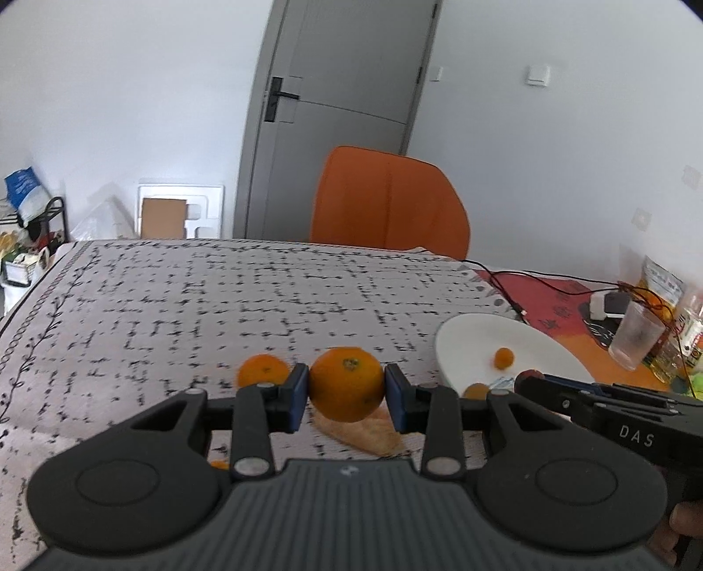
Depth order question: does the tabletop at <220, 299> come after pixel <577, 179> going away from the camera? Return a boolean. false
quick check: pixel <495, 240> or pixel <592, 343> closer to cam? pixel <592, 343>
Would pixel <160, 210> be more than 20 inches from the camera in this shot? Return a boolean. true
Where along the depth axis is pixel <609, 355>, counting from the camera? 17.2 inches
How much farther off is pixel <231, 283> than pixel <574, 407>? 8.9 inches
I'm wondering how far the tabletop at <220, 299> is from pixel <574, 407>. 13.2 inches
